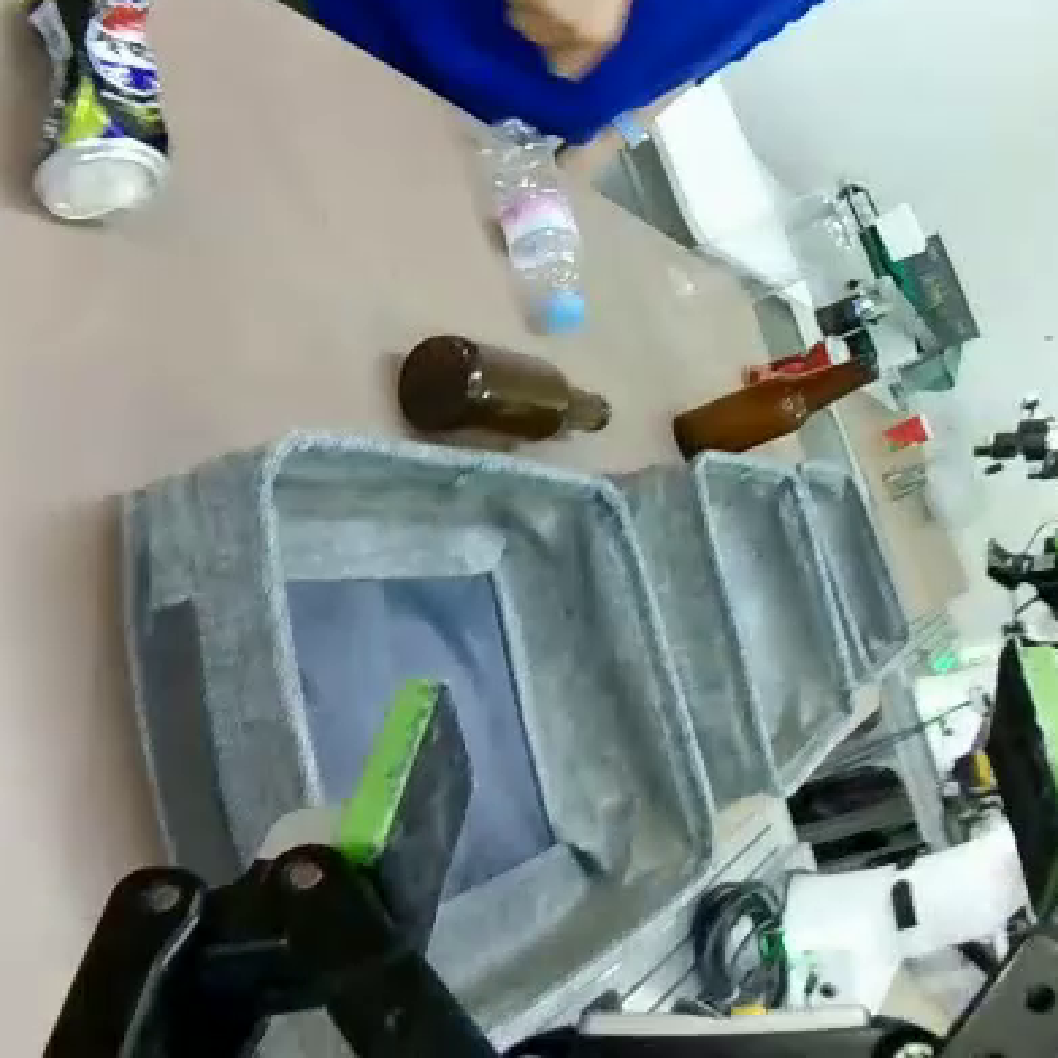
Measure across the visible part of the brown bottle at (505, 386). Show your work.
Real size ≈ 4.5 cm
Edge pixels: (502, 432), (508, 354)
Apparent size = √((508 − 502)² + (432 − 354)²) = 78 px
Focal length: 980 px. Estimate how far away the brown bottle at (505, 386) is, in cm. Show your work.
Distance = focal length × real size ÷ apparent size = 980 × 4.5 ÷ 78 = 56.5 cm
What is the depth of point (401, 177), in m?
0.637
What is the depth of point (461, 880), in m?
0.431
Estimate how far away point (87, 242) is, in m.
0.383
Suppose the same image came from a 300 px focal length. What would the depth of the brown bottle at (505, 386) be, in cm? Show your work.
Distance = focal length × real size ÷ apparent size = 300 × 4.5 ÷ 78 = 17.3 cm
